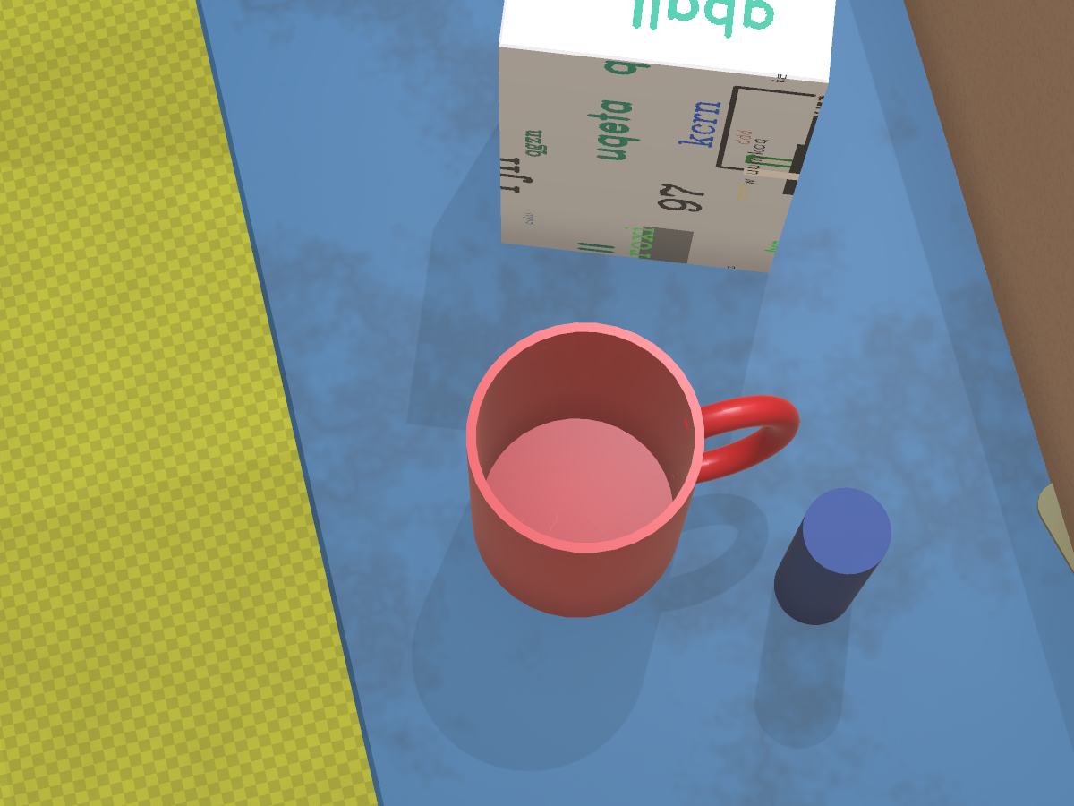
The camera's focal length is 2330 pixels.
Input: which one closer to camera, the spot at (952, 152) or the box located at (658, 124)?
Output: box located at (658, 124)
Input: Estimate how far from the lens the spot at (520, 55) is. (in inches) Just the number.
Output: 26.6
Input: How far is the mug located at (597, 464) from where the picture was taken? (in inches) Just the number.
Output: 31.7
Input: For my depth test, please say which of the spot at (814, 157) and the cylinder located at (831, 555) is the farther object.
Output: spot at (814, 157)
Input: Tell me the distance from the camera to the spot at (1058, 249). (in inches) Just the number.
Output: 29.2
